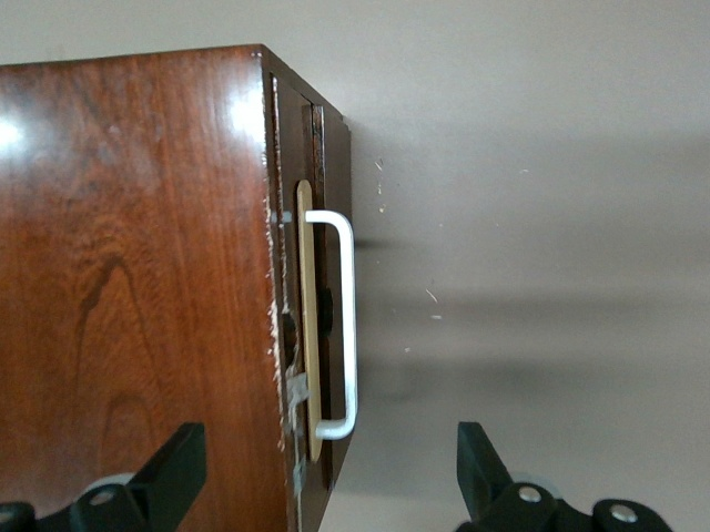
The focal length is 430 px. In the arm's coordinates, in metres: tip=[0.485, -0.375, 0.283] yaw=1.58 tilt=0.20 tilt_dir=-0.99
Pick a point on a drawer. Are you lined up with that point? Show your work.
Drawer: pixel (325, 323)
Spot straight below the gripper: (396, 275)
Error right in the picture ≈ -0.043 m
Error up in the picture ≈ -0.012 m
Picture right, in the arm's axes = (cos(yaw), sin(yaw)) = (cos(1.58), sin(1.58)) = (-0.009, 1.000)
Picture up, in the arm's axes = (-sin(yaw), cos(yaw)) = (-1.000, -0.009)
Move = error right × picture right + error up × picture up = -0.043 × (-0.009, 1.000) + (-0.012) × (-1.000, -0.009) = (0.012, -0.043) m
Goal = tip + move = (0.485, -0.375) + (0.012, -0.043) = (0.497, -0.418) m
Length of the move = √(0.012² + (-0.043)²) = 0.045 m
Lined up (within 0.02 m)? 0.045 ≥ 0.02, so no
